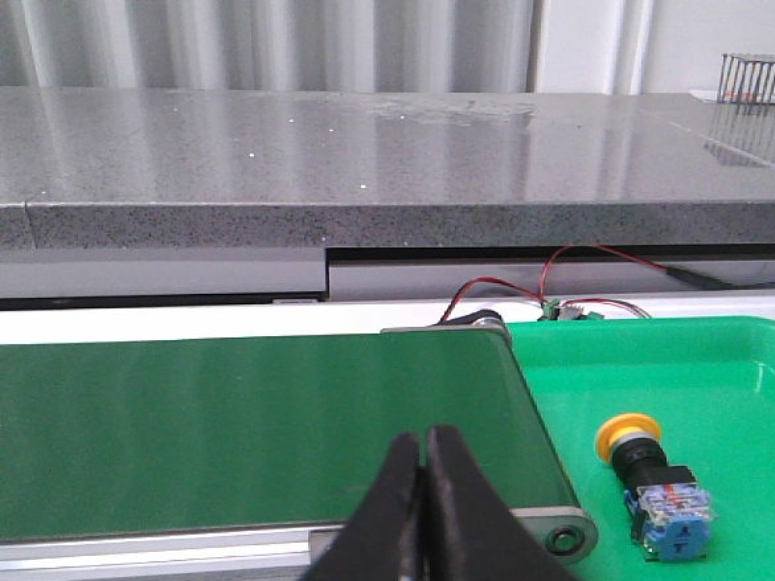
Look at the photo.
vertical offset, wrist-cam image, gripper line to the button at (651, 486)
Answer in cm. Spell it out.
Down by thirteen centimetres
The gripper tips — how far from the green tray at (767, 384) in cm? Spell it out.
Forty-three centimetres
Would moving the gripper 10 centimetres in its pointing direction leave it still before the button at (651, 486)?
Yes
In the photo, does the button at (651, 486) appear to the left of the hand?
No
